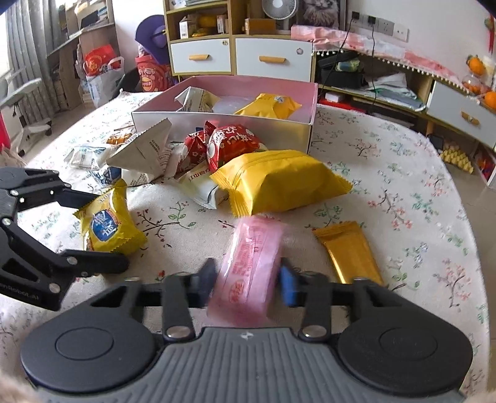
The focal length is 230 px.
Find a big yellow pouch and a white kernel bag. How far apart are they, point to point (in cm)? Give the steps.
Big yellow pouch: pixel (279, 181), depth: about 17.1 cm
White kernel bag: pixel (146, 152), depth: about 21.1 cm
Gap across the image: about 13.0 cm
Depth gap = 21.1 - 17.1 = 4.0 cm
Total distance = sqrt(gap across the image^2 + depth gap^2) = sqrt(13.0^2 + 4.0^2) = 13.6 cm
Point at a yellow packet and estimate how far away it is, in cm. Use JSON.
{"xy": [270, 105], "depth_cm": 27.2}
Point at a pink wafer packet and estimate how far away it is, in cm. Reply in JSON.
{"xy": [251, 263], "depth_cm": 12.8}
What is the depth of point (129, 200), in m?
0.225
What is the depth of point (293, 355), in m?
0.047
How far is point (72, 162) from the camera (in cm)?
28.4
